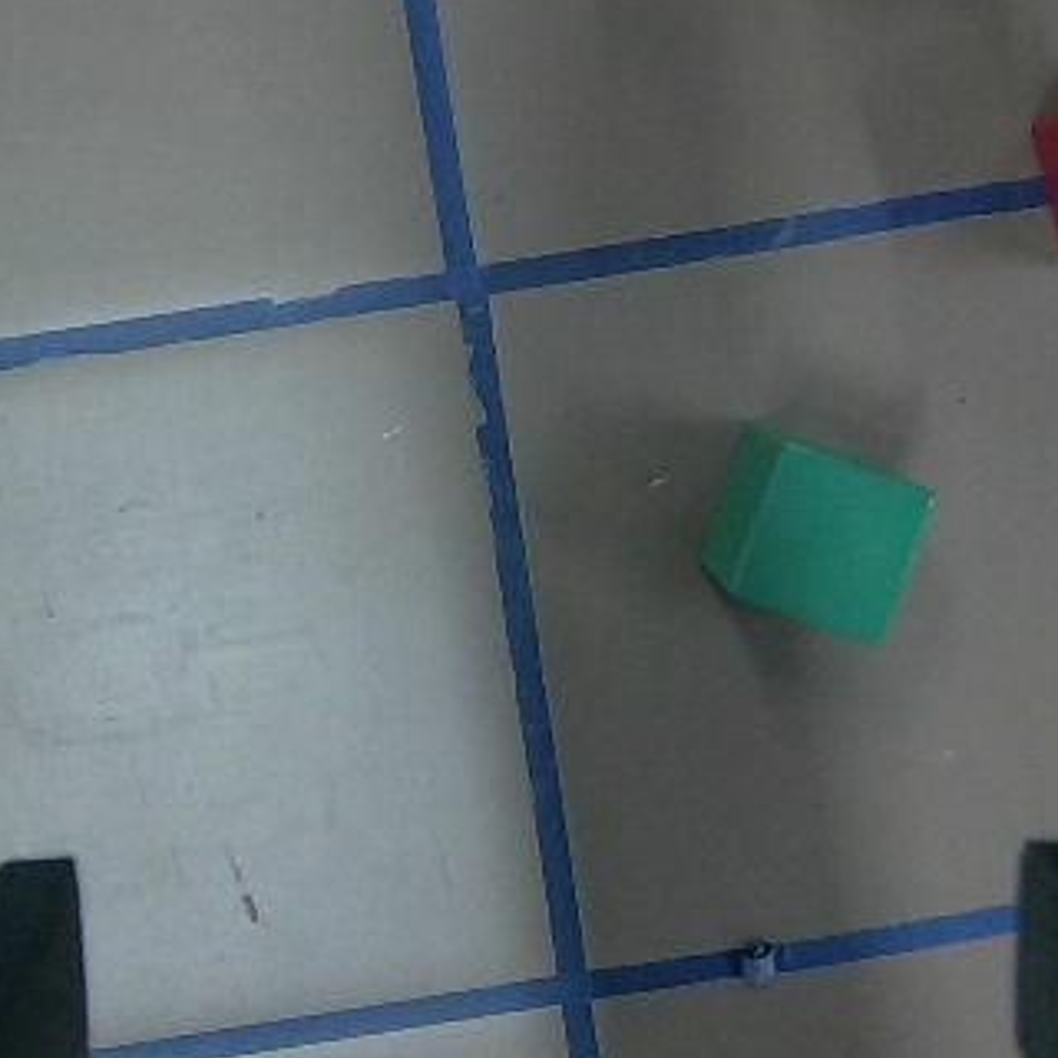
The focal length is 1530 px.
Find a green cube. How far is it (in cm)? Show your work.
Location: (818, 533)
Edge pixels: (787, 613), (845, 458)
Apparent size = sqrt((845 - 787)^2 + (613 - 458)^2) = 165 px
Physical size: about 4.8 cm
Distance from the camera = focal length * physical size / apparent size = 1530 * 4.8 / 165 = 44.5 cm
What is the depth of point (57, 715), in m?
0.499
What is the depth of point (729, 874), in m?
0.507
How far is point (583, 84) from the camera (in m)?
0.487
